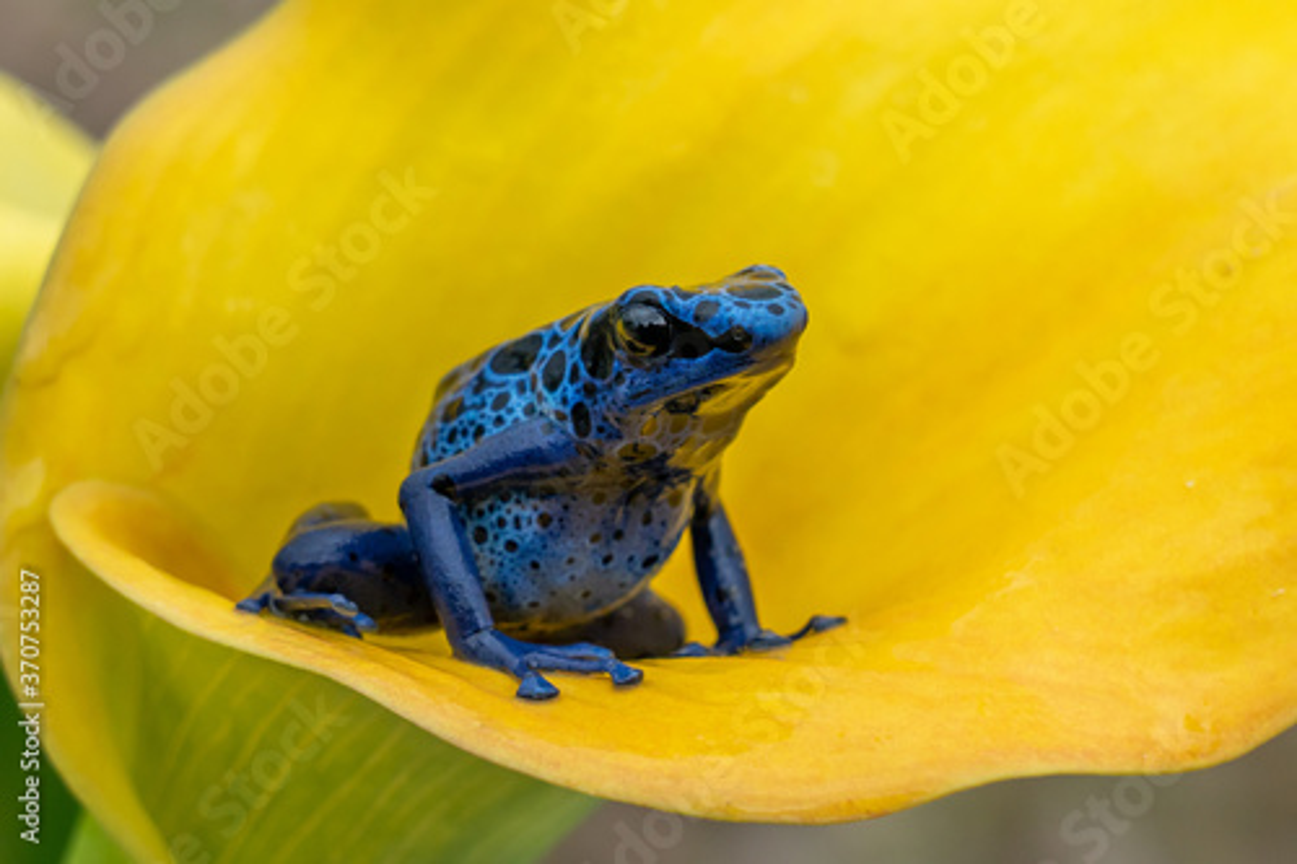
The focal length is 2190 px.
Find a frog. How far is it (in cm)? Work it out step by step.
Pixel: (564, 494)
Opposite edges: (346, 634), (808, 317)
Span in pixels = √((808 − 346)² + (634 − 317)²) = 560 px
True span ≈ 3.2 cm
Depth = focal length × true span / span in pixels = 2190 × 3.2 / 560 = 12.5 cm
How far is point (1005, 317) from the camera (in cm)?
13.2
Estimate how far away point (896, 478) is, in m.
0.13
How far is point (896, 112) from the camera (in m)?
0.14
